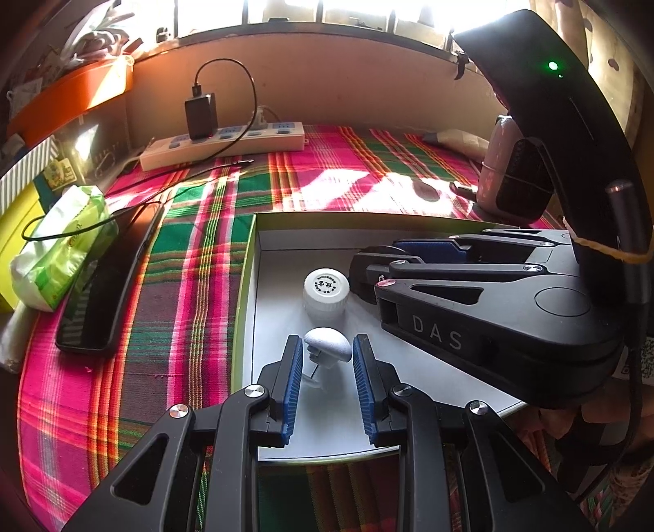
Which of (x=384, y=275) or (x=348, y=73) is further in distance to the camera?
(x=348, y=73)

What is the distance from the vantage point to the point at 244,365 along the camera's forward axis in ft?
0.37

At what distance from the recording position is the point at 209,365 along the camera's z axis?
4.95 inches

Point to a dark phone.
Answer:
[106, 278]

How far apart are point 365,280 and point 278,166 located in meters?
0.20

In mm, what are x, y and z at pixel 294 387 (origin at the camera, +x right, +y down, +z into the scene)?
(-12, 41, 87)

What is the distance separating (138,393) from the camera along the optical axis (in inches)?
4.21

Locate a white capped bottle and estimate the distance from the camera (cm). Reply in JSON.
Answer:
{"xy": [325, 293], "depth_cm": 14.2}

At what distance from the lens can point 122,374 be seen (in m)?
0.11

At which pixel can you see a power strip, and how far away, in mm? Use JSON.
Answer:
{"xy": [225, 143], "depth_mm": 287}

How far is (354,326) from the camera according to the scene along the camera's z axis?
0.15 metres

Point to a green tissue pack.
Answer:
(61,249)

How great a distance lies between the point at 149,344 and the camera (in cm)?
12.8

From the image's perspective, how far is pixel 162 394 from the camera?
111mm

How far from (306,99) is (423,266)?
0.45 metres

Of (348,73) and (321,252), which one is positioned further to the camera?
(348,73)

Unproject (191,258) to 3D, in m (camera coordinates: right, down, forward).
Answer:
(-0.105, -0.015, 0.176)

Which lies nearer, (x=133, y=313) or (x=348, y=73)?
(x=133, y=313)

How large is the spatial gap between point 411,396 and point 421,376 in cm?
6.8

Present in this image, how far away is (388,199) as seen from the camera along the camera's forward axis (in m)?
0.25

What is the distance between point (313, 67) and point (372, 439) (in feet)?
1.71
